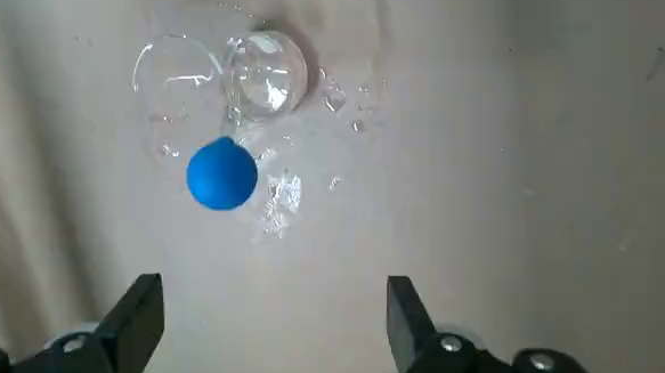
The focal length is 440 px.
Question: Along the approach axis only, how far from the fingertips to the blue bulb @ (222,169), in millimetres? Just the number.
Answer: 55

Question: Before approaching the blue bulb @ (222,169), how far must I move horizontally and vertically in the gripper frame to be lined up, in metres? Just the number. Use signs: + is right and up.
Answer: (-0.028, 0.030)

